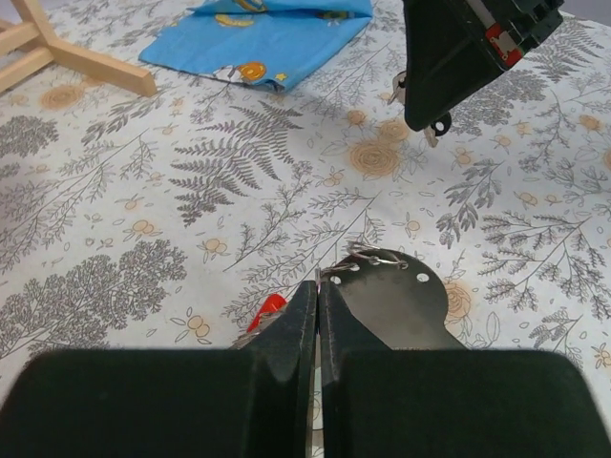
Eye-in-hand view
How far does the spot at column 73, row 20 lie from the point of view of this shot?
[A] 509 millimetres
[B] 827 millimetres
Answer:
A
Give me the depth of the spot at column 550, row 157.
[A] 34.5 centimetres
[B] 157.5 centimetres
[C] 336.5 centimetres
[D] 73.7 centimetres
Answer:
A
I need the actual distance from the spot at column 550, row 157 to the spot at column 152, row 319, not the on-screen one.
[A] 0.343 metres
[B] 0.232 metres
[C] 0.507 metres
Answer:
A
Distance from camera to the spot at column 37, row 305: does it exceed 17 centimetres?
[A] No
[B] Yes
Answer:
B
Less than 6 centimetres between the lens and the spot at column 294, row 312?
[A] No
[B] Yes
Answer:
A
